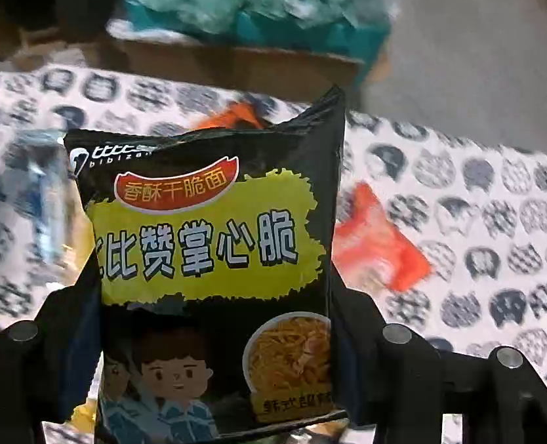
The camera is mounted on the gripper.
<question>Is point 423,263 more in the foreground than point 448,429? True or false?</question>
<answer>false</answer>
<question>Point 342,321 is how far from the camera? Roughly is fine.</question>
<answer>around 9 centimetres</answer>
<question>Depth to point 161,220, please. Roughly is fine.</question>
<answer>around 9 centimetres</answer>
<question>Range to point 78,103? Roughly is fine.</question>
<answer>around 34 centimetres</answer>
<question>camera to point 397,146 distance pls
Roughly is fine.</question>
<answer>around 37 centimetres</answer>
<question>How far is point 501,305 from me, looking through this camera? Roughly is fine.</question>
<answer>around 33 centimetres</answer>
